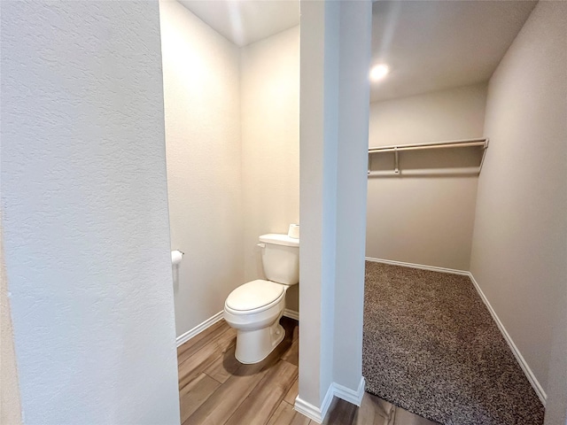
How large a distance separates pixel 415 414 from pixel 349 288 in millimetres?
728

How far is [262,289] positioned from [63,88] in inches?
58.7

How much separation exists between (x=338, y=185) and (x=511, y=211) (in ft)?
5.36

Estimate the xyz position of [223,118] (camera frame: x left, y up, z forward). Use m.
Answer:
(0.49, 0.78, 1.91)

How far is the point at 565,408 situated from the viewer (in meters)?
0.77

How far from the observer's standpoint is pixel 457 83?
271cm

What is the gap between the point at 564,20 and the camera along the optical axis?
4.09 feet

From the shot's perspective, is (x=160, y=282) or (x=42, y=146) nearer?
(x=42, y=146)

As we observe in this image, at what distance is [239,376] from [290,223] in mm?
1097

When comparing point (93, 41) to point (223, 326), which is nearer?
point (93, 41)

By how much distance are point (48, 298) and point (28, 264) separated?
0.21 ft

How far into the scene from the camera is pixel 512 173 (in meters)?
1.84

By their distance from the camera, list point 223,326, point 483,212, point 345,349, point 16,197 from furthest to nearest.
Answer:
point 483,212
point 223,326
point 345,349
point 16,197

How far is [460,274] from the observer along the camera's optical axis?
2990 mm

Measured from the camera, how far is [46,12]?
35 cm

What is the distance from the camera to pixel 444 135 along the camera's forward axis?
2951mm

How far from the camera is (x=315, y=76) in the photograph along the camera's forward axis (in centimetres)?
99

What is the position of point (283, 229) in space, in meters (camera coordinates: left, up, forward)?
(0.00, -0.15, 1.97)

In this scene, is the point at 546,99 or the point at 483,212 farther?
the point at 483,212

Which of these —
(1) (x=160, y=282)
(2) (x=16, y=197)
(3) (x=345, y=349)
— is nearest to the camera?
(2) (x=16, y=197)

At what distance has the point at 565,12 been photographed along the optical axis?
123 centimetres

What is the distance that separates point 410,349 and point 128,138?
203 centimetres

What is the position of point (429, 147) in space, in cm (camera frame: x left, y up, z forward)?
(-176, 79, 281)
